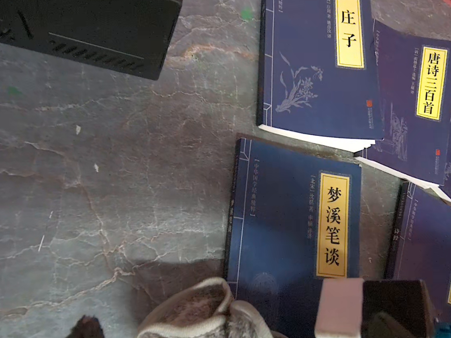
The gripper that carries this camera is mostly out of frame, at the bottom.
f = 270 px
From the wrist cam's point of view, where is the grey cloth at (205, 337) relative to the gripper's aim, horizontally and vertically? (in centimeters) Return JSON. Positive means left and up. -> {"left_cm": 2.0, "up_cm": -7.6}
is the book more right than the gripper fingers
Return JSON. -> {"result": true}
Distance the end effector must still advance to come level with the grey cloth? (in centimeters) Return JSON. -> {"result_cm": 4.8}
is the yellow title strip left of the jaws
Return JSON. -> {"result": false}
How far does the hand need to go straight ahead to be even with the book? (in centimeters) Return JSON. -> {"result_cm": 14.3}
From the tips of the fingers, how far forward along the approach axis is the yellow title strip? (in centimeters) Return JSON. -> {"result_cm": 16.1}
